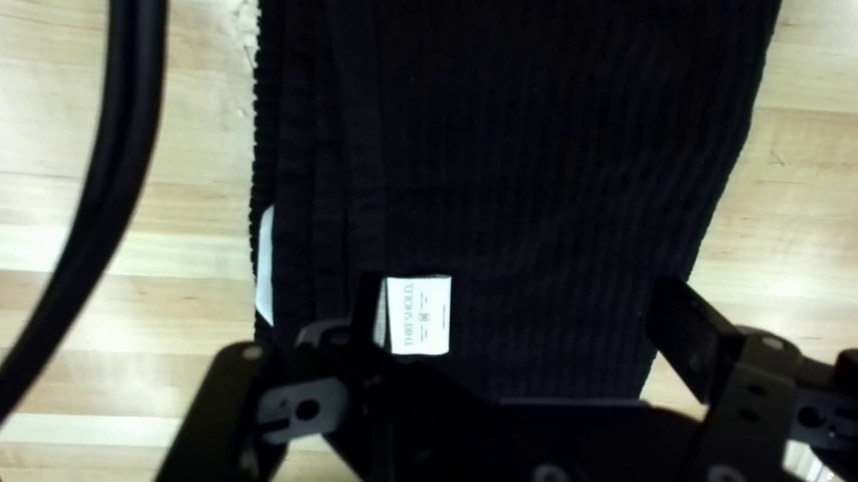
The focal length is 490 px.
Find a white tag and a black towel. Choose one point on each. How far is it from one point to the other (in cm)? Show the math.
White tag: at (418, 295), depth ≈ 22.2 cm
Black towel: at (501, 136), depth ≈ 19.6 cm
Gap across the image ≈ 7.5 cm
Depth gap = 22.2 - 19.6 = 2.6 cm
Straight-line distance = √(gap across the image² + depth gap²) = √(7.5² + 2.6²) = 7.9 cm
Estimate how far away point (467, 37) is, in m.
0.182
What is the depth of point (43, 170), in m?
0.224
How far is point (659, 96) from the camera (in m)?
0.190
